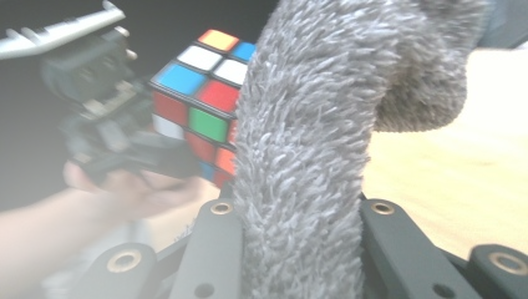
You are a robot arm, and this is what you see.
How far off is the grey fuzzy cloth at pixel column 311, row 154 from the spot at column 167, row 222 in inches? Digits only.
14.0

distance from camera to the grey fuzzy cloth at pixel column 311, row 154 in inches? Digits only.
2.6

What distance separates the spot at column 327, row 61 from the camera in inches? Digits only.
2.5

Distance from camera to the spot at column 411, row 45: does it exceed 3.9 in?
no

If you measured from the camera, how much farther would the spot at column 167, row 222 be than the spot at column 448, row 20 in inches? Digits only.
12.1

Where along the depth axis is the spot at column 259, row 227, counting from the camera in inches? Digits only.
2.6

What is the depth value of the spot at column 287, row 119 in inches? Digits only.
2.6

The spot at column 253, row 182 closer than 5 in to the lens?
yes

